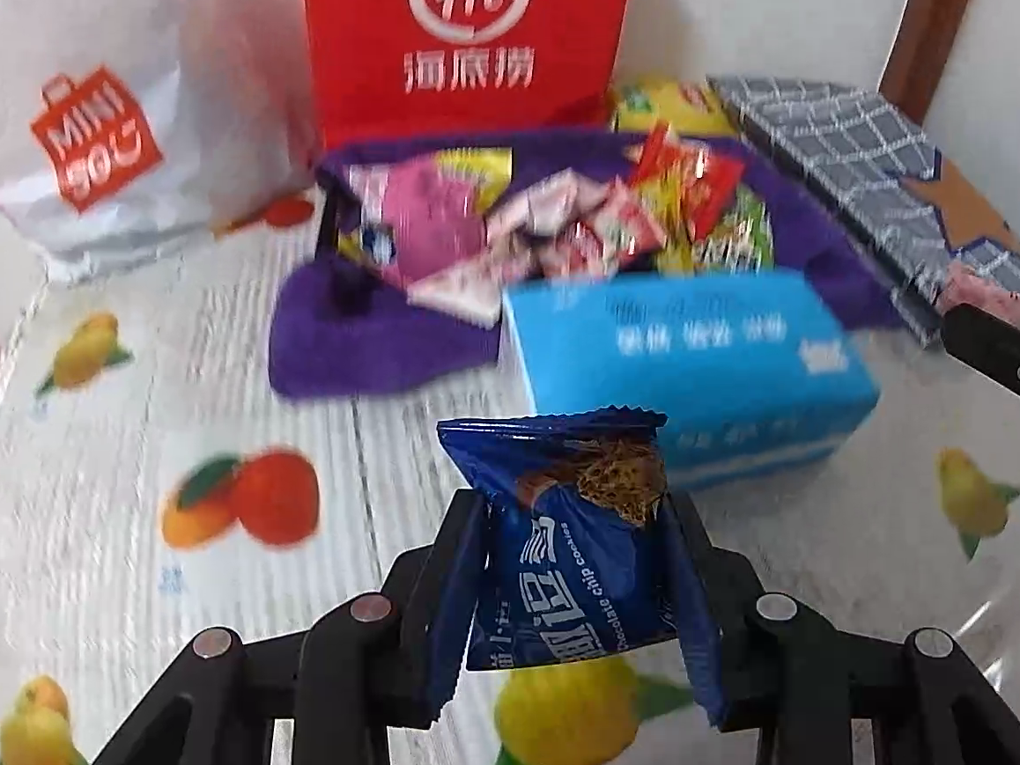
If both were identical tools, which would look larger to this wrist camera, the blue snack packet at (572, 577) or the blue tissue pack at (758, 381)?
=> the blue snack packet
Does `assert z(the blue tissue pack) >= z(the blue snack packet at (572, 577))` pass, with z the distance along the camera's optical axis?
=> yes
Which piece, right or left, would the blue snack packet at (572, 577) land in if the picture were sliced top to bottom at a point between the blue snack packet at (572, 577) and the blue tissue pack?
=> left
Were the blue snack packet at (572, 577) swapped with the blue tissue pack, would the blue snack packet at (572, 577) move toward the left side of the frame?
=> no
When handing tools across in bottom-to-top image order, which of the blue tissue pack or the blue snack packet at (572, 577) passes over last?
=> the blue tissue pack
